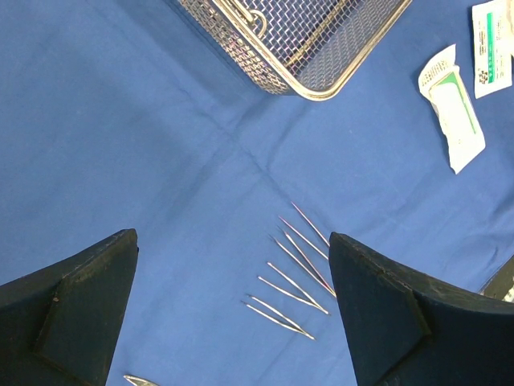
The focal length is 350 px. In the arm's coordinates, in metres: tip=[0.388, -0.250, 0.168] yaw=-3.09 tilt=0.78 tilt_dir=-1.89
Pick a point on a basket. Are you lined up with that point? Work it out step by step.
Basket: at (300, 43)
Going straight down, the gripper lands at: (175, 190)
Gap right in the picture ≈ 0.109 m
Gap up in the picture ≈ 0.122 m
Picture right, in the arm's axes = (cos(yaw), sin(yaw)) = (cos(-3.09), sin(-3.09)) = (-0.999, -0.052)
Picture up, in the arm's axes = (-sin(yaw), cos(yaw)) = (0.052, -0.999)
Move = gap right · picture right + gap up · picture up = 0.109 · (-0.999, -0.052) + 0.122 · (0.052, -0.999) = (-0.103, -0.128) m
Target = tip + move = (0.388, -0.250) + (-0.103, -0.128) = (0.285, -0.378) m
Length of the move = √((-0.103)² + (-0.128)²) = 0.164 m
Lined up (within 0.02 m)? 0.164 ≥ 0.02, so no
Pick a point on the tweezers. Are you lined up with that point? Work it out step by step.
Tweezers: at (291, 325)
Going straight down, the gripper lands at: (175, 190)
Gap right in the picture ≈ 0.115 m
Gap up in the picture ≈ -0.145 m
Picture right, in the arm's axes = (cos(yaw), sin(yaw)) = (cos(-3.09), sin(-3.09)) = (-0.999, -0.052)
Picture up, in the arm's axes = (-sin(yaw), cos(yaw)) = (0.052, -0.999)
Move = gap right · picture right + gap up · picture up = 0.115 · (-0.999, -0.052) + (-0.145) · (0.052, -0.999) = (-0.122, 0.139) m
Target = tip + move = (0.388, -0.250) + (-0.122, 0.139) = (0.266, -0.111) m
Length of the move = √((-0.122)² + 0.139²) = 0.185 m
Lined up (within 0.02 m)? 0.185 ≥ 0.02, so no
